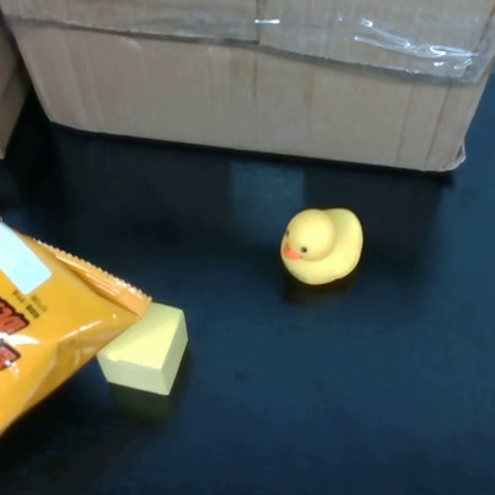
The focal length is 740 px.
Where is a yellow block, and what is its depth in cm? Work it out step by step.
Position in the image: (142, 361)
Edge pixels: (129, 387), (157, 304)
Span in the image = √((157 - 129)² + (387 - 304)²) = 88 px
Real span ≈ 4.7 cm
Depth = focal length × real span / span in the image = 740 × 4.7 / 88 = 39.5 cm
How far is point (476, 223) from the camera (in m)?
0.47
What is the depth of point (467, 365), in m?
0.41
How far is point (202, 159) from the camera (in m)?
0.50
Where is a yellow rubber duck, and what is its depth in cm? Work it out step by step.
Position in the image: (323, 239)
Edge pixels: (281, 246), (362, 246)
Span in the image = 362 - 281 = 81 px
Real span ≈ 4.9 cm
Depth = focal length × real span / span in the image = 740 × 4.9 / 81 = 44.8 cm
